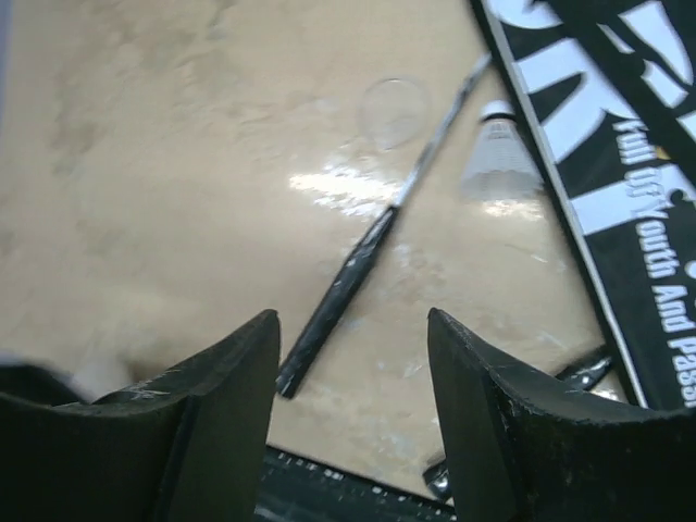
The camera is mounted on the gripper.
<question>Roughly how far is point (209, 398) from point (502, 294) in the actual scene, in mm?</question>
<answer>319 millimetres</answer>
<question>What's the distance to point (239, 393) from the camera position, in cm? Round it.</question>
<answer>10 centimetres</answer>
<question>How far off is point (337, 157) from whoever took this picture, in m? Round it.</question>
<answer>0.41 metres</answer>
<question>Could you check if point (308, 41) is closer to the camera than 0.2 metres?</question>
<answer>no</answer>
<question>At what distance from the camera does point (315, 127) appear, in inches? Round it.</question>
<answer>16 inches</answer>
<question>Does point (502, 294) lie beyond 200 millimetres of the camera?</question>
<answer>yes</answer>
